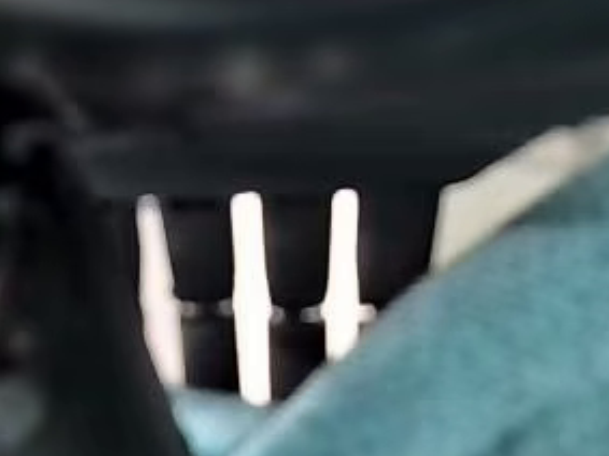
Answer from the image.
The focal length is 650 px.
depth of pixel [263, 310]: 15 centimeters
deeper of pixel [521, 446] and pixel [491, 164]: pixel [521, 446]
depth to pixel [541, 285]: 11 centimeters
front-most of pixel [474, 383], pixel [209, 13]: pixel [209, 13]
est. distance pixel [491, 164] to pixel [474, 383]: 5 centimeters
